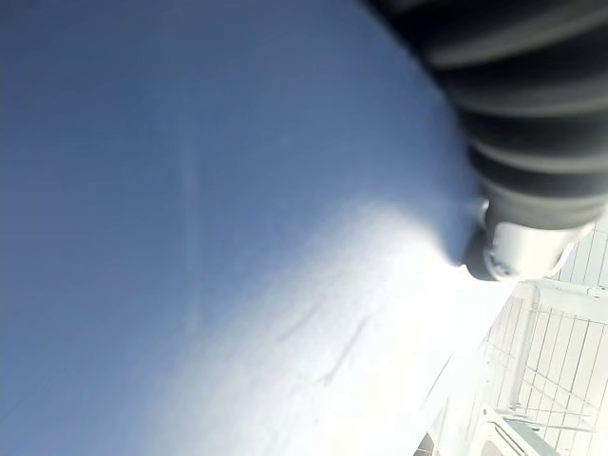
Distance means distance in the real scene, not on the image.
How long would a straight line from pixel (585, 227) to pixel (145, 430) be?
Answer: 13.9cm
Measure pixel (199, 322) to pixel (452, 328), straight line.
Answer: 12.4cm
I want to know how far pixel (452, 328) is from the camera.
Answer: 14.5cm
Would pixel (585, 227) be farther from the viewpoint than pixel (199, 322)? True or false?
Answer: True
Camera-to-pixel (412, 72) range?
Answer: 7.4cm
How far is pixel (239, 214) from where the picture was taken?
Answer: 6.2cm
